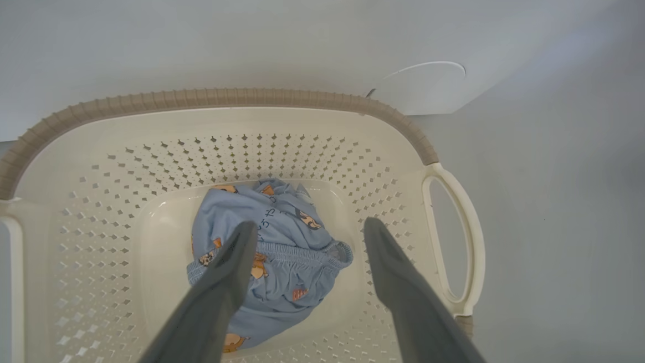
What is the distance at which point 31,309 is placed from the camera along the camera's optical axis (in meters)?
0.147

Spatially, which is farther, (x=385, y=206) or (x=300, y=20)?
(x=385, y=206)

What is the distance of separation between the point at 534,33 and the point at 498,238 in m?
0.271

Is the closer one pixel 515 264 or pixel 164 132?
pixel 164 132

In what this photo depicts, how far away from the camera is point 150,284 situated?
0.266 meters

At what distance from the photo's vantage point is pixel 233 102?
0.615ft

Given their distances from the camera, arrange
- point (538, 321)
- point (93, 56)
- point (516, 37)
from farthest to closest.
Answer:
point (538, 321), point (516, 37), point (93, 56)

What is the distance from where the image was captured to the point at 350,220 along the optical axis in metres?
0.327

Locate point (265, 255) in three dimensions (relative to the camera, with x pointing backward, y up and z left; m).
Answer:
(-0.252, -0.069, 0.054)

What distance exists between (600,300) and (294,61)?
0.566 m

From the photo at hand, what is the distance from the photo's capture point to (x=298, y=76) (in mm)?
226

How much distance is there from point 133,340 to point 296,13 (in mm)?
300

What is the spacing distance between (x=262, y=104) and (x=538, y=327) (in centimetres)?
46.0

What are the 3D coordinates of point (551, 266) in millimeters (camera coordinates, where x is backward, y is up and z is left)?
(-393, -126, -337)

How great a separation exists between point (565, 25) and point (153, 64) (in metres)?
0.325

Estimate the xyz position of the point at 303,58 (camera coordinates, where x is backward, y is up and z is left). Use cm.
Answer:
(-20.3, 9.3, 1.5)

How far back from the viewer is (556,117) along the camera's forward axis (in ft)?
1.559

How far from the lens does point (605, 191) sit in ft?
1.515

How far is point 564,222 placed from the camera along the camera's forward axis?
1.379ft

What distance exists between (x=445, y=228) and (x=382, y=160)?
0.186 metres

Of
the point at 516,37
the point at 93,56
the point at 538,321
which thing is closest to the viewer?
the point at 93,56

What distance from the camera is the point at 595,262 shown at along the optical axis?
1.368 ft
